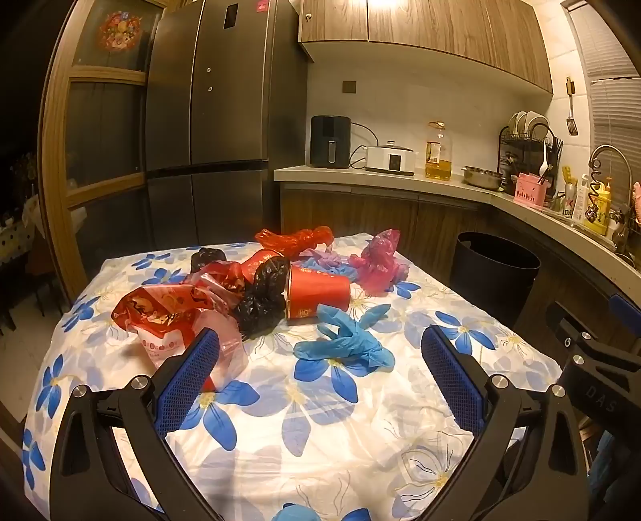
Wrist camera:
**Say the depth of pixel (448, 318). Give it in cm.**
It's 35.0 cm away.

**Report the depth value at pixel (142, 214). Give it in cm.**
I'd estimate 115.1 cm.

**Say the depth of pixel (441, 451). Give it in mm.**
Roughly 160 mm from the viewpoint.

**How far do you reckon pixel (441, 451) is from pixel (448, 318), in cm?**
Looks like 22.8 cm.

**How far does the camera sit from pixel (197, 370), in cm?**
8.5 cm or so.

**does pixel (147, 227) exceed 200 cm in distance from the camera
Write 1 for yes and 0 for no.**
0

